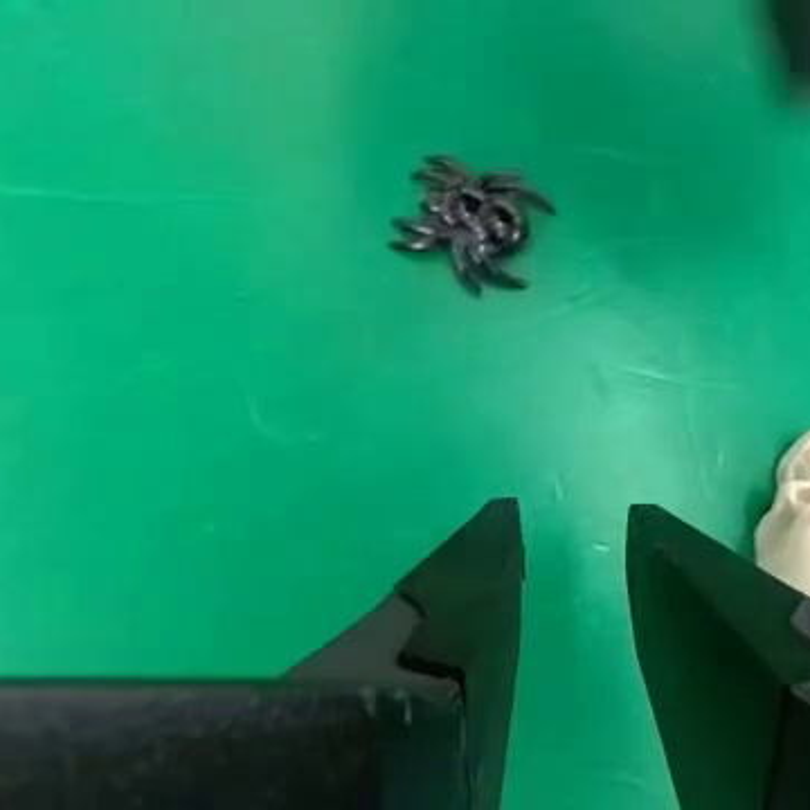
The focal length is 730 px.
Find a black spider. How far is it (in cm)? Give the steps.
Position in the image: (471, 221)
Endpoints: (419, 204), (527, 246)
Apparent size = sqrt((527 - 419)^2 + (246 - 204)^2) = 116 px
Real size: about 2.4 cm
Distance from the camera = focal length * real size / apparent size = 730 * 2.4 / 116 = 15.1 cm
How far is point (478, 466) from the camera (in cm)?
13.9
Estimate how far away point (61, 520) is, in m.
0.13
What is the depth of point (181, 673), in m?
0.13
